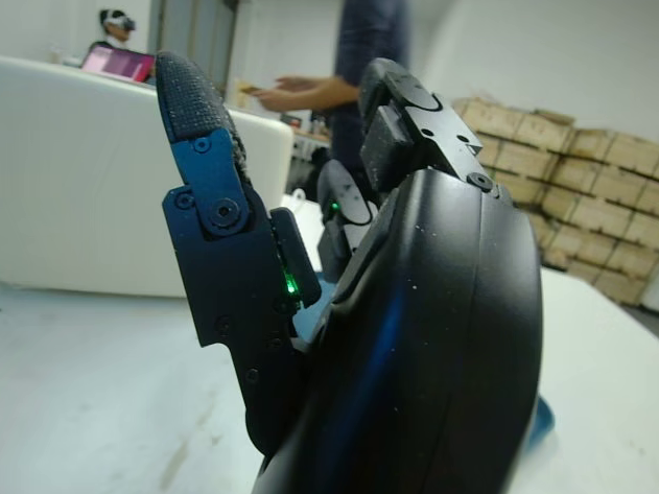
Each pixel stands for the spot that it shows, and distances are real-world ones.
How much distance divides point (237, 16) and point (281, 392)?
531.6cm

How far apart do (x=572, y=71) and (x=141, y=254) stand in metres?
4.25

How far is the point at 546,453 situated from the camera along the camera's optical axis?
0.764 ft

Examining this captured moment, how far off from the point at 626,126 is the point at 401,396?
4332 mm

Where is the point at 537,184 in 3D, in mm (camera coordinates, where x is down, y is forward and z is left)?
(-645, 3288, -2134)

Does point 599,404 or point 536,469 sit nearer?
point 536,469

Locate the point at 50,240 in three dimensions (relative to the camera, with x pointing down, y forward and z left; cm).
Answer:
(-0.5, 23.2, 21.5)

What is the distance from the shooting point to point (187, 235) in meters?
0.07

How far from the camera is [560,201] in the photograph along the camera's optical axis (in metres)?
3.08

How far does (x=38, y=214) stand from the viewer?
0.22 meters

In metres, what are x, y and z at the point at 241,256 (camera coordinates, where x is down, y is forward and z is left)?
(0.002, 0.067, 0.019)

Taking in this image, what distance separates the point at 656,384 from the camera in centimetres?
35.4

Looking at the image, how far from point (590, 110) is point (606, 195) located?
940 mm

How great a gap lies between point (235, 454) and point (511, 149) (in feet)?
12.50

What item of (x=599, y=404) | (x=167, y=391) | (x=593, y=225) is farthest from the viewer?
(x=593, y=225)

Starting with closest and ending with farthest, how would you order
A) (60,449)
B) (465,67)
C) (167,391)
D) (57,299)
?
(60,449) → (167,391) → (57,299) → (465,67)

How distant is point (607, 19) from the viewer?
2953 millimetres

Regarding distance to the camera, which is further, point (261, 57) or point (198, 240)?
point (261, 57)

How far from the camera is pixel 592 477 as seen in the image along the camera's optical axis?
0.22 metres

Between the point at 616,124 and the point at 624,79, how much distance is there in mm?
425

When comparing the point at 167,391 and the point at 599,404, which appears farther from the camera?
the point at 599,404

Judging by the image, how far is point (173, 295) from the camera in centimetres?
28.3

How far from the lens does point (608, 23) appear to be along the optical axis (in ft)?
9.70
